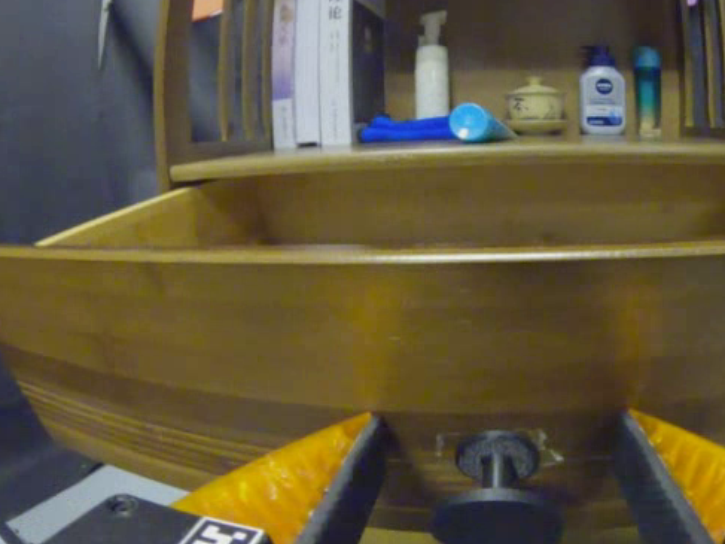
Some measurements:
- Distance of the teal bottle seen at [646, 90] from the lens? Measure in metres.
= 0.511
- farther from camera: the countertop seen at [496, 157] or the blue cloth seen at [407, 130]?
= blue cloth
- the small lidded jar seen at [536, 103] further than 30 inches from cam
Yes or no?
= No.
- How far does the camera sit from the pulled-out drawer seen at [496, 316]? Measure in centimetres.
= 12.7
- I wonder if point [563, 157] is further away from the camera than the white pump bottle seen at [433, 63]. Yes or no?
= No.
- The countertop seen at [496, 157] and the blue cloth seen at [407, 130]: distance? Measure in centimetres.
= 24.0
